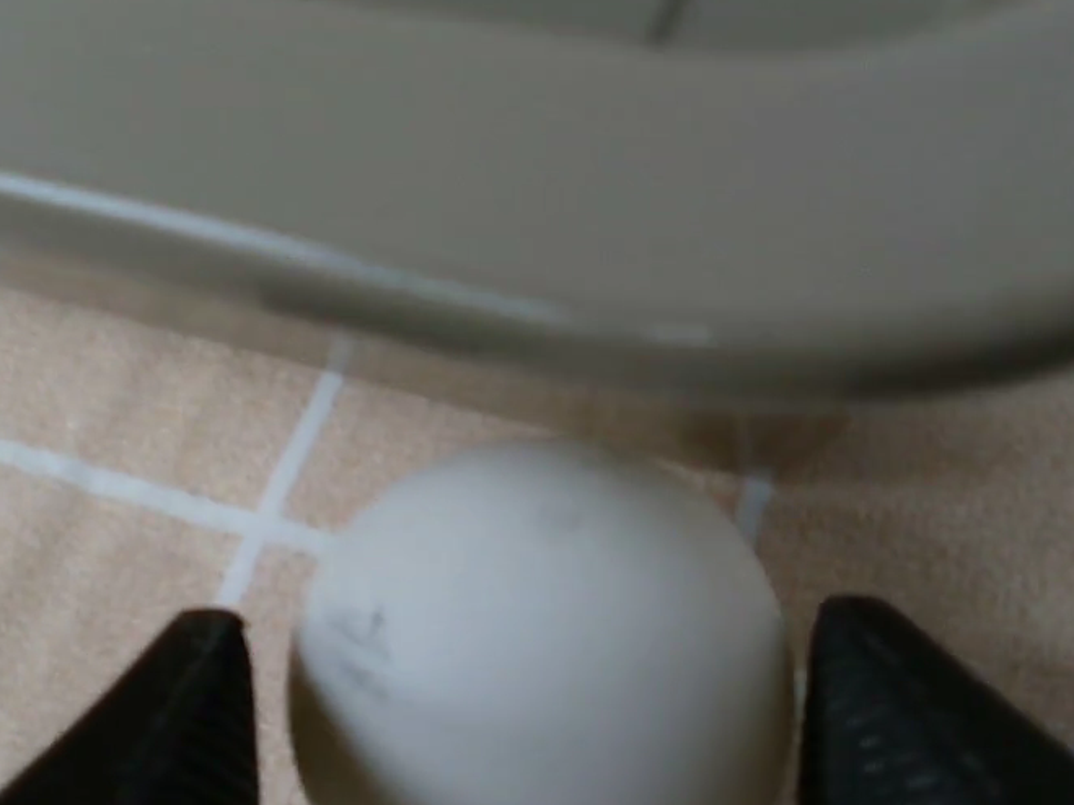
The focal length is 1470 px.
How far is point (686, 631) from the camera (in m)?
0.10
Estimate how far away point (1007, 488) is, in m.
0.14
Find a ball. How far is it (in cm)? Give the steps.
Position in the image: (546, 696)
Edge pixels: (292, 665), (791, 665)
Size in the image = 791 − 292 = 499 px
True size ≈ 3.6 cm
Distance from the camera = focal length × true size / size in the image = 1470 × 3.6 / 499 = 10.6 cm
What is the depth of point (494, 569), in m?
0.10
